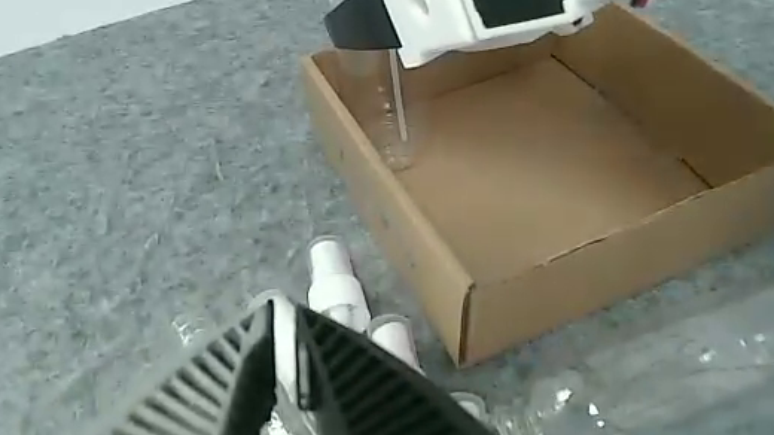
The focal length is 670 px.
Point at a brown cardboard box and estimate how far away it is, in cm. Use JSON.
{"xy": [594, 161], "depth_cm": 35.4}
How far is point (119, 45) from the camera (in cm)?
50.1
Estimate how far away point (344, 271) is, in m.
0.302
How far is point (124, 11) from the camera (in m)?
0.547
